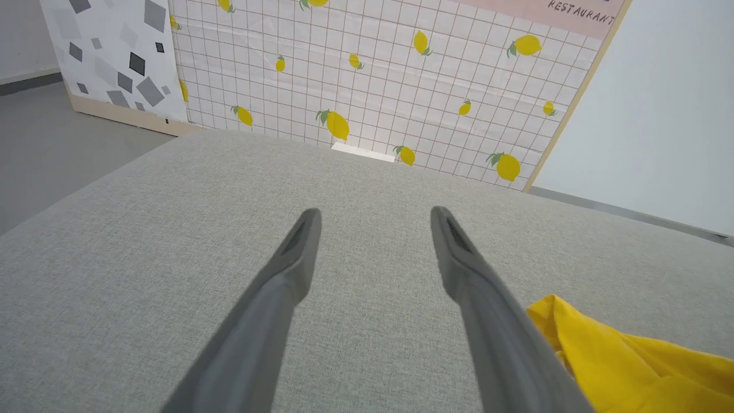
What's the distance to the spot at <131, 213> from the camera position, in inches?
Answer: about 10.7 inches
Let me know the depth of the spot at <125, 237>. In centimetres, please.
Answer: about 24.5 centimetres
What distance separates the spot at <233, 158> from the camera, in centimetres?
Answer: about 38.4 centimetres
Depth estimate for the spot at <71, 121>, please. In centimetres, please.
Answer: about 105.5 centimetres
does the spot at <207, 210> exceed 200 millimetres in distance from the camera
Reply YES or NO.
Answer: YES
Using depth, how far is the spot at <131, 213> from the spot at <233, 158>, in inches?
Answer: about 5.6 inches
